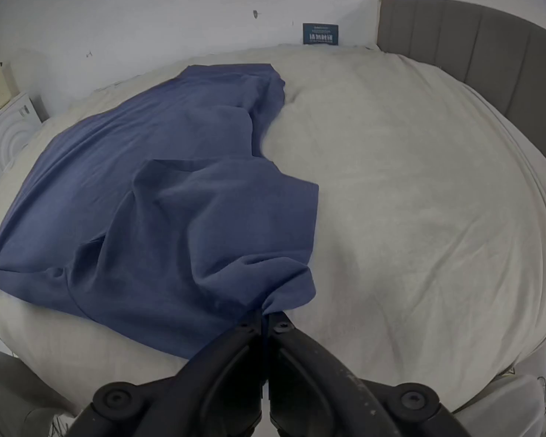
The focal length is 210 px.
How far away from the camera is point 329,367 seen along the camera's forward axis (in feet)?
0.18

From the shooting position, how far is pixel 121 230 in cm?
15.6

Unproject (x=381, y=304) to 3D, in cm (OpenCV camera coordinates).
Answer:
(7.0, 5.6, 11.8)

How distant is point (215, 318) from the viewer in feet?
0.39

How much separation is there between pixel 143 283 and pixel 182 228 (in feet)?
0.18

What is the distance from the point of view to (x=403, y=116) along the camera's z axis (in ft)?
0.80

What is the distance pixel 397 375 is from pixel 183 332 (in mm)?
141

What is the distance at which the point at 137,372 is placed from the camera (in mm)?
108

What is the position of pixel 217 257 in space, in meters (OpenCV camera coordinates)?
(-0.036, 0.025, 0.132)

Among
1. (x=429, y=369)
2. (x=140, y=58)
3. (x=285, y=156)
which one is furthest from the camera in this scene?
(x=140, y=58)

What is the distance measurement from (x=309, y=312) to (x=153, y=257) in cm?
12.2

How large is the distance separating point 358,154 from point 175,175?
18.5 centimetres

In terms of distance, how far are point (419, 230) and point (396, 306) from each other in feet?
0.22

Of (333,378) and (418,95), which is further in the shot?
(418,95)

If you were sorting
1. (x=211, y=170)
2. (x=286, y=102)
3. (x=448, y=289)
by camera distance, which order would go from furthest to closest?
(x=286, y=102) > (x=211, y=170) > (x=448, y=289)

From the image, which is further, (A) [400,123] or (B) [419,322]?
(A) [400,123]

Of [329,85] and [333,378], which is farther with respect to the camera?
[329,85]

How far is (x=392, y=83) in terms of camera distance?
1.054 ft

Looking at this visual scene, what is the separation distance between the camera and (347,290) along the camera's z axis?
0.13 m

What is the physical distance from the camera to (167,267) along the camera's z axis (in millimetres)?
142

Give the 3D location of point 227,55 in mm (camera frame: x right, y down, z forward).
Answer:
(-178, -641, 654)

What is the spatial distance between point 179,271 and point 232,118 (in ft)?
0.61

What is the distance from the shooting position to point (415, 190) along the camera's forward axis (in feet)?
0.54
